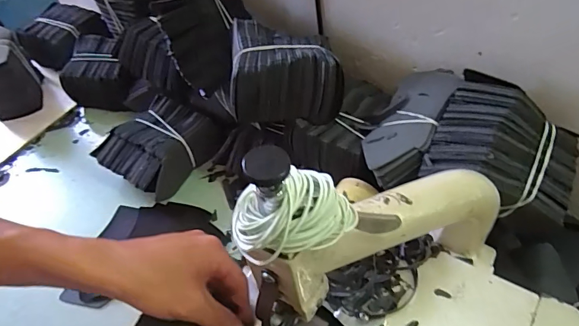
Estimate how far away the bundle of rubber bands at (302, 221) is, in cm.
23.7
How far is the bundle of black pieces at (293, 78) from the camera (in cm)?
50.5
